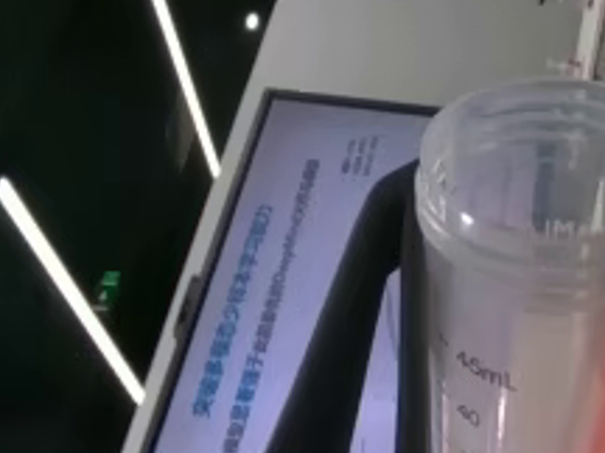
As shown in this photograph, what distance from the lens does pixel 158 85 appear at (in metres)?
5.772

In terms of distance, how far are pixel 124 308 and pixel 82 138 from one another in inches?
41.83

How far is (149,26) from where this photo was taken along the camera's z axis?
568.9 cm

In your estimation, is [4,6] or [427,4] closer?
[427,4]

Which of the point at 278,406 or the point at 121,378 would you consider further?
the point at 121,378

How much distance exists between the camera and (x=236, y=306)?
321.8 centimetres

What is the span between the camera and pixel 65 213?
5.218 meters

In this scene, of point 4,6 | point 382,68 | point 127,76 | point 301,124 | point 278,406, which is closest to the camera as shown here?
point 278,406

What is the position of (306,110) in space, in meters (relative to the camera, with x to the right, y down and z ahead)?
(0.030, -0.464, 3.680)

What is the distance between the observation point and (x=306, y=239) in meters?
3.323

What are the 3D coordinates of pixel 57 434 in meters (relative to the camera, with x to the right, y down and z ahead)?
(-1.315, 1.149, 5.263)

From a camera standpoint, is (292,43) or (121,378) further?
(121,378)

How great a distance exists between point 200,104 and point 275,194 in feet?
9.044

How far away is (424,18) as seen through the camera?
4227mm

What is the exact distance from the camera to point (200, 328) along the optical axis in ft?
10.489

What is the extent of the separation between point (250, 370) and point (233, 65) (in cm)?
347.3

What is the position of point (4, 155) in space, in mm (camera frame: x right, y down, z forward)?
(-1452, -354, 4829)

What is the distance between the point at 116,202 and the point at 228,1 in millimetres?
1631

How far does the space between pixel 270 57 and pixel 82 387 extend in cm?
232.6

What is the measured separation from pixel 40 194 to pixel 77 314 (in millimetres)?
715

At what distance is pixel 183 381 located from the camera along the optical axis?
3.107 metres

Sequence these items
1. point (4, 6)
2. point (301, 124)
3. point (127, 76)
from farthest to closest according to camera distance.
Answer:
point (127, 76)
point (4, 6)
point (301, 124)

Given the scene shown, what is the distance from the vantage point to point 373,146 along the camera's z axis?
3.532m
